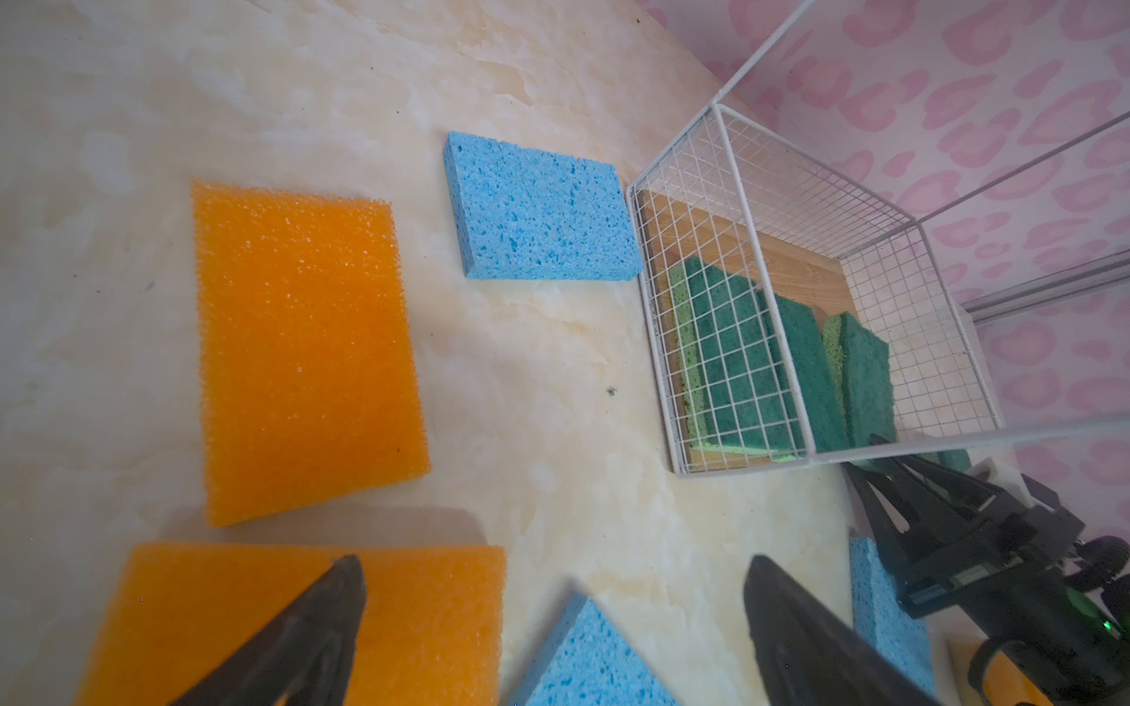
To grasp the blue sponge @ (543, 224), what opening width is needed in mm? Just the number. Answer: 79
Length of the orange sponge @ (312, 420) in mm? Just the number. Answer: 112
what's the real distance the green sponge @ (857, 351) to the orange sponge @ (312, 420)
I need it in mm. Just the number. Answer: 402
